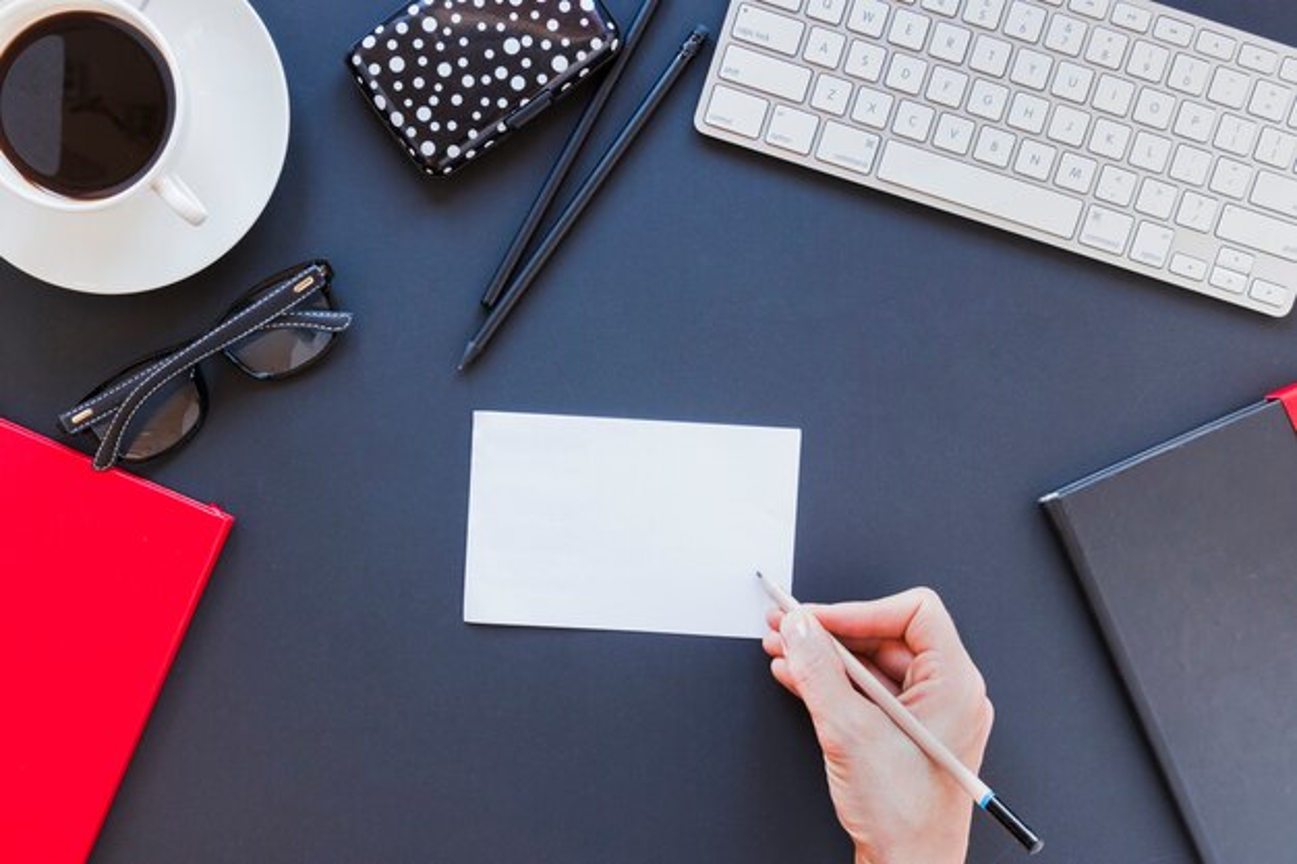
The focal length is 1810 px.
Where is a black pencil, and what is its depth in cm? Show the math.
Pixel: (585, 195)
Opposite edges: (460, 369), (705, 30)
Apparent span = sqrt((705 - 460)**2 + (369 - 30)**2) = 418 px
Physical span ~ 18.3 cm
Depth = focal length * physical span / apparent span = 1810 * 18.3 / 418 = 79.2 cm
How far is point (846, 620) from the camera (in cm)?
78.4
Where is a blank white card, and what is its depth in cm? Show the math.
Pixel: (626, 525)
Opposite edges: (469, 525), (796, 521)
Apparent span = sqrt((796 - 469)**2 + (525 - 521)**2) = 327 px
Physical span ~ 14.4 cm
Depth = focal length * physical span / apparent span = 1810 * 14.4 / 327 = 79.7 cm
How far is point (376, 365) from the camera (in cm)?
79.3
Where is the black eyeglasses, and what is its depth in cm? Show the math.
Pixel: (177, 371)
Opposite edges: (71, 434), (330, 293)
Apparent span = sqrt((330 - 71)**2 + (434 - 293)**2) = 295 px
Physical span ~ 12.7 cm
Depth = focal length * physical span / apparent span = 1810 * 12.7 / 295 = 77.9 cm
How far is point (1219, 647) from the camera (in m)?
0.80
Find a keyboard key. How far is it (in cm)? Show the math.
Pixel: (981, 189)
Opposite edges: (883, 158), (1078, 220)
Apparent span = sqrt((1078 - 883)**2 + (220 - 158)**2) = 205 px
Physical span ~ 8.9 cm
Depth = focal length * physical span / apparent span = 1810 * 8.9 / 205 = 78.6 cm
